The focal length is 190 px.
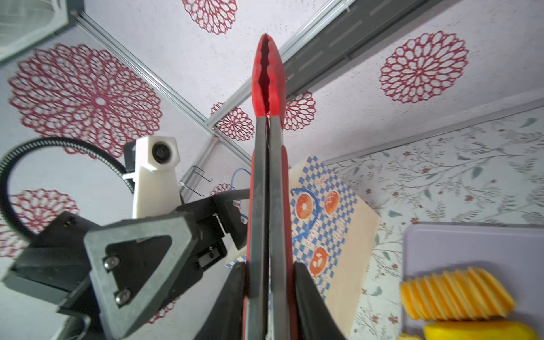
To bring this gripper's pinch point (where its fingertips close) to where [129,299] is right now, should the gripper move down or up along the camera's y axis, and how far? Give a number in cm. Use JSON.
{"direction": "down", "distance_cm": 2.8}

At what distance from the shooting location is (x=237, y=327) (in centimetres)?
6.7

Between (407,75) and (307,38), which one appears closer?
(307,38)

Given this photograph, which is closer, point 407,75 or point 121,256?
point 121,256

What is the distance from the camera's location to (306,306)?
66 mm

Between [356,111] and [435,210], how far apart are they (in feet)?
1.067

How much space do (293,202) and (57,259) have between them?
30.1cm

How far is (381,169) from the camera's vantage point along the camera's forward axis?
58.1 cm

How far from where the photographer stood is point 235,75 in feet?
2.096

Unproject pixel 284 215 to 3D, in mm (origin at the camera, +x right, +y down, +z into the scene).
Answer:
(7, 22, 91)

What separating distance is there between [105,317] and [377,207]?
22.46 inches

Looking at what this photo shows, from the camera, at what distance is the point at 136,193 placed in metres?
0.176

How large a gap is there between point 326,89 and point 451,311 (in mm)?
529

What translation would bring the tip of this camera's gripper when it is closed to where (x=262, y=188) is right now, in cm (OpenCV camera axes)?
(-0.3, -3.9, 0.4)

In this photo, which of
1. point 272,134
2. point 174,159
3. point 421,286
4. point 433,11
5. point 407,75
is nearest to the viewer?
point 272,134

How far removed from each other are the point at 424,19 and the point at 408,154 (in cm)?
30.7

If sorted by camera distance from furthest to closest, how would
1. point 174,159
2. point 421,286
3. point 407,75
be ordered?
point 407,75 > point 421,286 > point 174,159

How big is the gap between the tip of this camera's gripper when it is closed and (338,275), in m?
0.388

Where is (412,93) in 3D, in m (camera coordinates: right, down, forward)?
(0.383, -0.180, 0.510)

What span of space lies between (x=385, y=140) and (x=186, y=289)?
69.3 cm

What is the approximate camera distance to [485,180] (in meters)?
0.393

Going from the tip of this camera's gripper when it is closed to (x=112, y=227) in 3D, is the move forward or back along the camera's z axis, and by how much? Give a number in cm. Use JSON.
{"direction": "forward", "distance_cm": 2.6}

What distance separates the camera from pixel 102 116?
0.648 meters

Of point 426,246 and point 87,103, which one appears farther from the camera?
point 87,103

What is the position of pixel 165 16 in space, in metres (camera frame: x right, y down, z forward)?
(-0.312, -0.413, 0.561)

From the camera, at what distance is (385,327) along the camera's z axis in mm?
380

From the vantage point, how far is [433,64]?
1.461 feet
